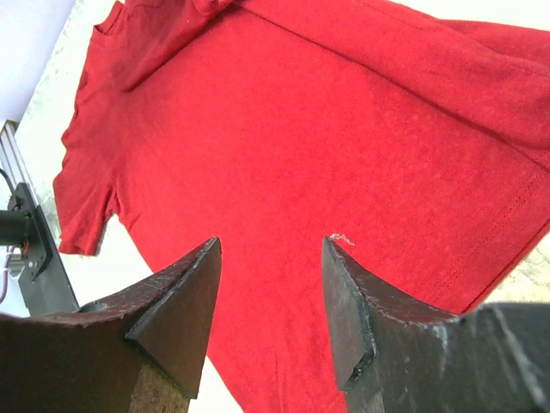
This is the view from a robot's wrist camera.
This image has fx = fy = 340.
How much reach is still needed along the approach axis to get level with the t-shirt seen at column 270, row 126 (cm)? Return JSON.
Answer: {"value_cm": 19.9}
